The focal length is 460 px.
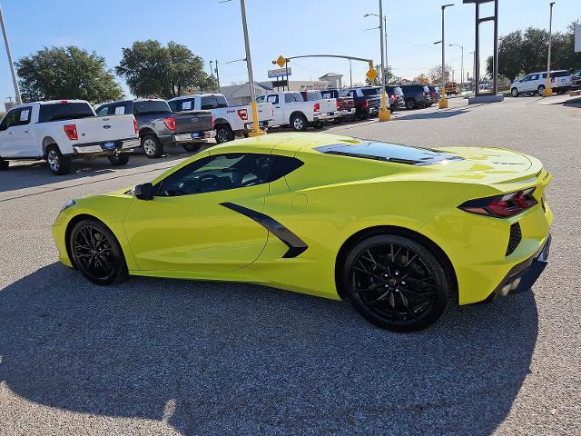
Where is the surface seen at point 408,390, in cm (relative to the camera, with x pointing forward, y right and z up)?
(269, 68, -100)

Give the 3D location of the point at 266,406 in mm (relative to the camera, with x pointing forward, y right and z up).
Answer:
(2643, -138, -1078)

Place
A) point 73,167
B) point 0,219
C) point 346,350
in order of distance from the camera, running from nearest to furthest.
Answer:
1. point 346,350
2. point 0,219
3. point 73,167

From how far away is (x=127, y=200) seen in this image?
433 centimetres

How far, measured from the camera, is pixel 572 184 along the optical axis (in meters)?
6.96

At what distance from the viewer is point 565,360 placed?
2801mm

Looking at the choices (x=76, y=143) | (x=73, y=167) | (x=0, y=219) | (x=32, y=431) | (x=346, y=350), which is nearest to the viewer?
(x=32, y=431)

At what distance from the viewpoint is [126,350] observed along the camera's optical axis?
3.36m

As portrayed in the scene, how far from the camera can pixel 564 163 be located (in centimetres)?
856

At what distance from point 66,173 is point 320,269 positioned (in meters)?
11.9

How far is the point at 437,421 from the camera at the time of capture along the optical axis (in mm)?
2410

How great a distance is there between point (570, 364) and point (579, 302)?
0.90 meters

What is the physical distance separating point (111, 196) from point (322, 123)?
22.5 meters

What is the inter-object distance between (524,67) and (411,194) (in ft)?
277

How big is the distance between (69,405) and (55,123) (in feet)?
38.2

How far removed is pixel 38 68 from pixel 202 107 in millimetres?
39824

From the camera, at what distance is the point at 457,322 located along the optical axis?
334cm

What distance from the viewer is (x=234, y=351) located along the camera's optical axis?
3.22 meters

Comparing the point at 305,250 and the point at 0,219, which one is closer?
the point at 305,250

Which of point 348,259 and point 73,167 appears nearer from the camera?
point 348,259

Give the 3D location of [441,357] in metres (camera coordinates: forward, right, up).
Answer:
(2.96, 0.97, -0.89)

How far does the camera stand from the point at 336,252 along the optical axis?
3.32 metres
